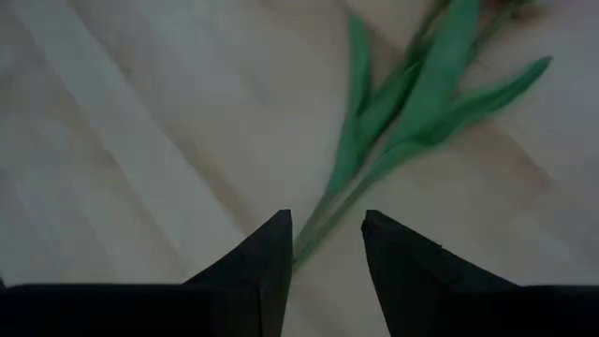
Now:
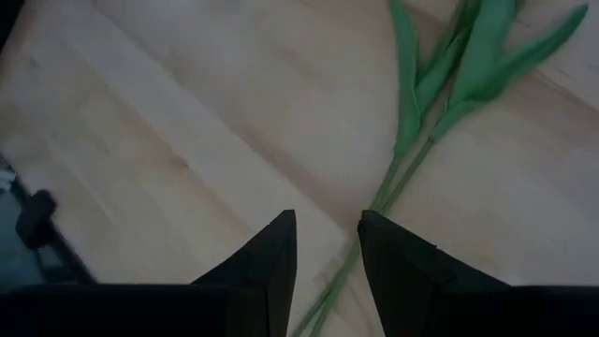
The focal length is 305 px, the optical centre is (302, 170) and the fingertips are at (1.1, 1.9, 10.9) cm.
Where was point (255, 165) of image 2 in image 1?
[183, 174]
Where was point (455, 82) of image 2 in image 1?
[401, 119]
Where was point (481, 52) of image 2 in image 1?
[433, 90]
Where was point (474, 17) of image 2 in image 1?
[425, 54]
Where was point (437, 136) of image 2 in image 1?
[374, 177]
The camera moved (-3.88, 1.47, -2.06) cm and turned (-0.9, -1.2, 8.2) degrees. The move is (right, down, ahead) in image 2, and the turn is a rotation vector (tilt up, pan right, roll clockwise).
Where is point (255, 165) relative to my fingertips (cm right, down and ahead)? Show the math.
In image 1: (183, 174)
Lens distortion: small
Corrected for the turn = (183, 174) rotated by (0.9, 1.2, -8.2) degrees = (192, 186)
Disparity in x = 192 - 255 = -63 px
Pixels from centre = 192 - 302 = -110 px
Depth = (focal length * move right - pixels from centre * move ahead) / disparity = (305 * (-3.88) - (-110) * (-2.06)) / (-63) = (-1183.4 - 226.6) / (-63) = -1410 / (-63) = 22.4 cm
Right of the camera = (x - centre x) * depth / focal length = (255 - 302) * 22.4 / 305 = -3.5 cm
Down from the camera = (y - centre y) * depth / focal length = (165 - 170) * 22.4 / 305 = -0.4 cm
From the fingertips = (right, down, depth) - fingertips = (-3.5, -0.4, 22.4) - (1.1, 1.9, 10.9) = (-4.6, -2.3, 11.5) cm
Would closing now pinch that exact spot? no
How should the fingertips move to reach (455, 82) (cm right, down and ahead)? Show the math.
In image 1: (401, 119)
Lens distortion: small
Corrected for the turn = (401, 119) rotated by (0.9, 1.2, -8.2) degrees = (400, 100)
Disparity in x = 400 - 455 = -55 px
Pixels from centre = 400 - 302 = 98 px
Depth = (focal length * move right - pixels from centre * move ahead) / disparity = (305 * (-3.88) - 98 * (-2.06)) / (-55) = (-1183.4 - (-201.88)) / (-55) = -981.52 / (-55) = 17.8 cm
Right of the camera = (x - centre x) * depth / focal length = (455 - 302) * 17.8 / 305 = 8.9 cm
Down from the camera = (y - centre y) * depth / focal length = (82 - 170) * 17.8 / 305 = -5.1 cm
From the fingertips = (right, down, depth) - fingertips = (8.9, -5.1, 17.8) - (1.1, 1.9, 10.9) = (7.8, -7.0, 6.9) cm
Would closing now pinch that exact spot? no
